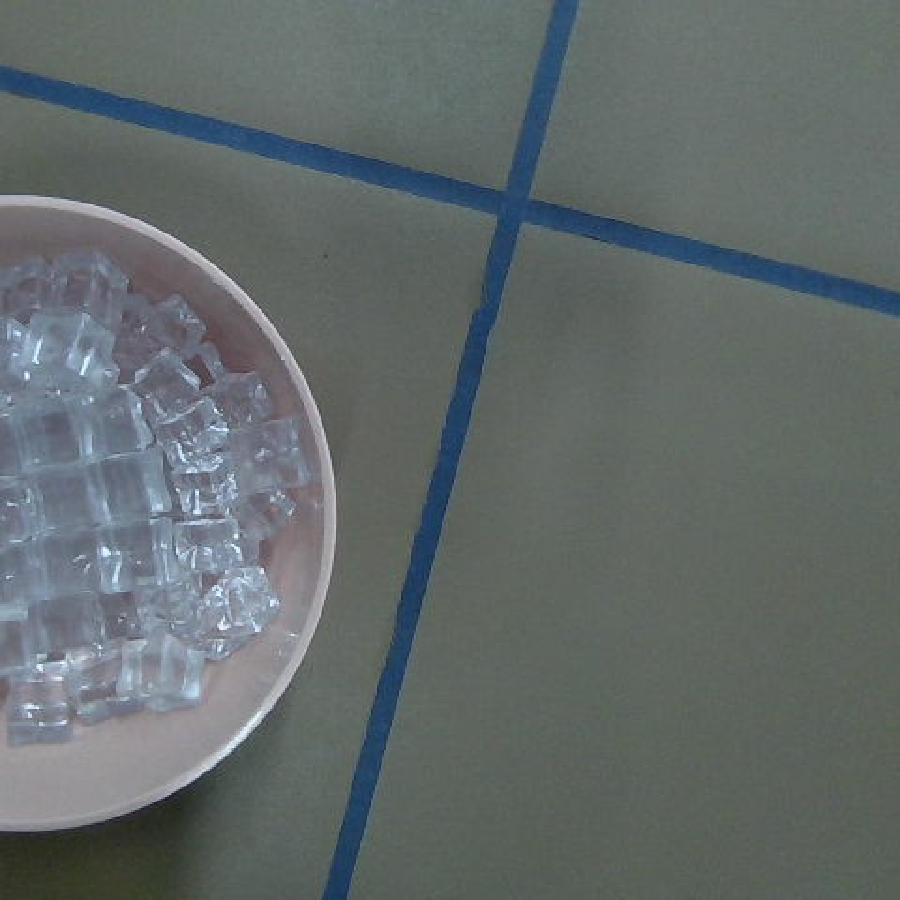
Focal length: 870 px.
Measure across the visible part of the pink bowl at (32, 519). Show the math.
Physical size ≈ 20.0 cm
Edge pixels: (32, 197), (32, 829)
Size in pixels = 829 − 197 = 632 px
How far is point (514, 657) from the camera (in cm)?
37.0
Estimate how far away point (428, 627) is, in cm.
37.0
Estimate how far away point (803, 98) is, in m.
0.362
